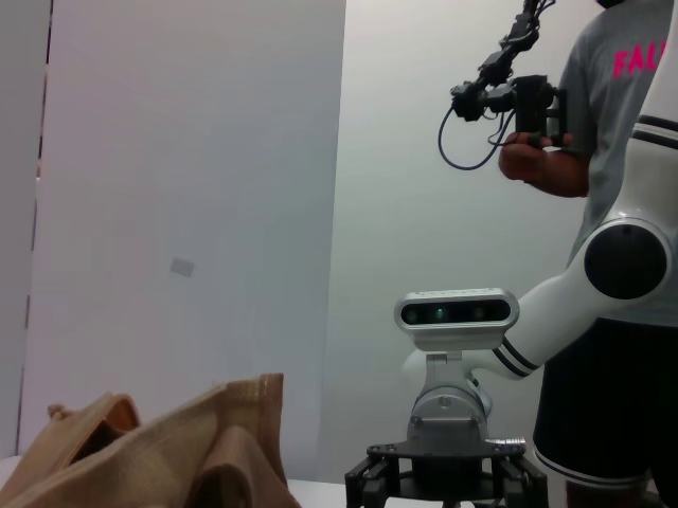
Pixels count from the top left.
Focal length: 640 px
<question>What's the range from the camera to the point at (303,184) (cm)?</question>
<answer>Looking through the camera, the point at (303,184) is about 103.3 cm away.</answer>
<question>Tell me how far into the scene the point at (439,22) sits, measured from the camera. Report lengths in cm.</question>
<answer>From the viewpoint of this photo, the point at (439,22) is 223.8 cm away.</answer>
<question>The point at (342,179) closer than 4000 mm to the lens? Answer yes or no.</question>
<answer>Yes.</answer>
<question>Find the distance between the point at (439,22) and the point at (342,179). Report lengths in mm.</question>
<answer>The vector from the point at (439,22) to the point at (342,179) has a length of 632 mm.</answer>
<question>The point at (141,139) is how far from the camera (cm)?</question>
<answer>The point at (141,139) appears at a camera distance of 101.1 cm.</answer>
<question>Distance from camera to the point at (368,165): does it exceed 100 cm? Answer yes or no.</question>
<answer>Yes.</answer>
